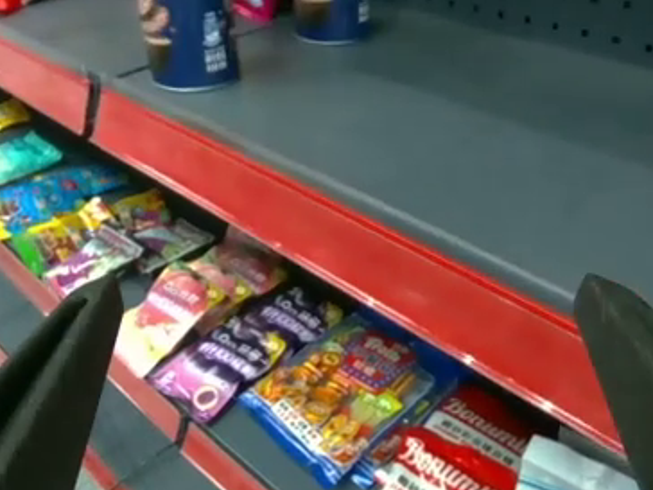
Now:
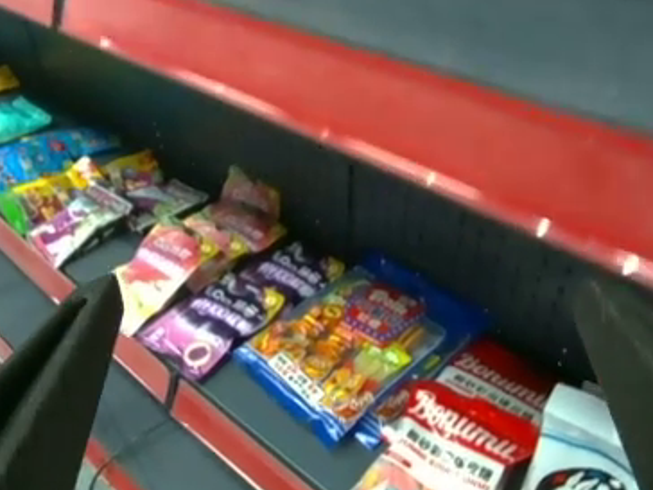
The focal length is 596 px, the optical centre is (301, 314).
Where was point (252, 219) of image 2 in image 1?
[254, 262]
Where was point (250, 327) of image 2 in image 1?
[254, 371]
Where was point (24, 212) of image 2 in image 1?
[39, 253]
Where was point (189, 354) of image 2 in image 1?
[198, 398]
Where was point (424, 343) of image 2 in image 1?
[414, 390]
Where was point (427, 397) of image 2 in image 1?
[417, 444]
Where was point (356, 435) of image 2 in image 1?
[352, 477]
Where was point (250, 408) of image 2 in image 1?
[254, 450]
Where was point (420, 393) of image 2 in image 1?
[410, 440]
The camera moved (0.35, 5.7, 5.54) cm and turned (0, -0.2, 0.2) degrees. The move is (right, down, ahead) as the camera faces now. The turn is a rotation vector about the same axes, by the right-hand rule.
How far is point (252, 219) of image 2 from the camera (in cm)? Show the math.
Same point in image 1: (254, 262)
Lens distortion: small
With the camera's turn undone = (254, 262) rotated by (0, 0.2, -0.2) degrees = (256, 262)
Shift in y = 262 - 219 = 43 px
Pixels from centre = 262 - 314 = -52 px
Depth = (focal length * move down - pixels from centre * move ahead) / shift = (596 * 5.7 - (-52) * 5.54) / 43 = (3397.2 - (-288.08)) / 43 = 3685.28 / 43 = 85.7 cm
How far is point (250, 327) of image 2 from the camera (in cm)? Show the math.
Same point in image 1: (254, 371)
Lens distortion: small
With the camera's turn undone = (254, 371) rotated by (0, 0.2, -0.2) degrees = (256, 371)
Shift in y = 371 - 327 = 44 px
Pixels from centre = 371 - 314 = 57 px
Depth = (focal length * move down - pixels from centre * move ahead) / shift = (596 * 5.7 - 57 * 5.54) / 44 = (3397.2 - 315.78) / 44 = 3081.42 / 44 = 70.0 cm
